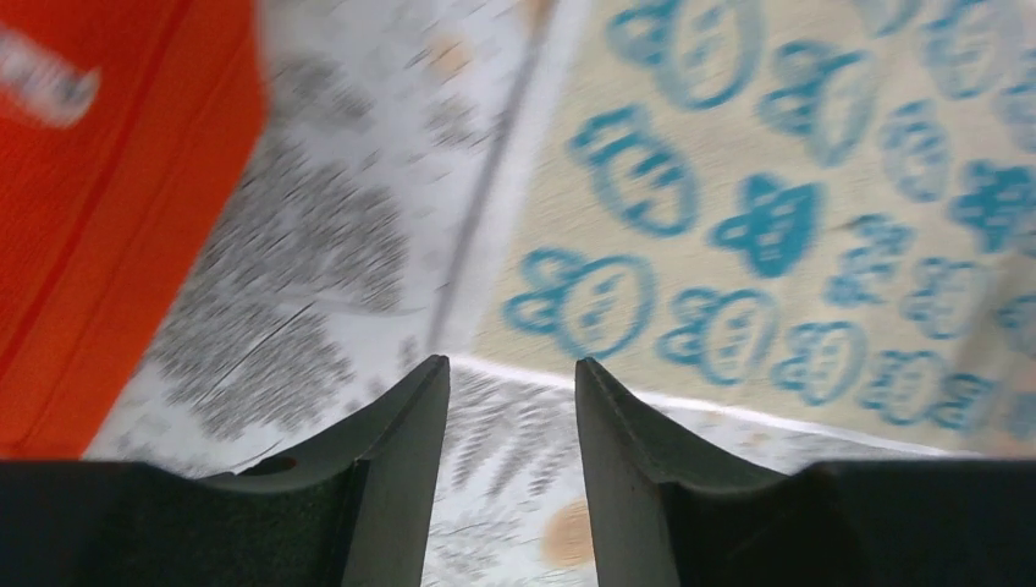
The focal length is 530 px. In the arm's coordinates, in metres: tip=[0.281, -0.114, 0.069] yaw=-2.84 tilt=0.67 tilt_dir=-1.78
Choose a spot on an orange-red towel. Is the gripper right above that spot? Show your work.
Orange-red towel: at (131, 88)
Spot straight below the gripper: (455, 304)
Offset right in the image ≈ -0.093 m
Offset up in the image ≈ 0.076 m
Image right, in the arm's axes = (cos(yaw), sin(yaw)) = (cos(-2.84), sin(-2.84)) = (-0.955, -0.297)
Image up, in the arm's axes = (-sin(yaw), cos(yaw)) = (0.297, -0.955)
Move = offset right × image right + offset up × image up = -0.093 × (-0.955, -0.297) + 0.076 × (0.297, -0.955) = (0.111, -0.045) m
Target = tip + move = (0.281, -0.114) + (0.111, -0.045) = (0.392, -0.159) m
Length of the move = √(0.111² + (-0.045)²) = 0.120 m
Lined up (within 0.02 m)? 0.120 ≥ 0.02, so no
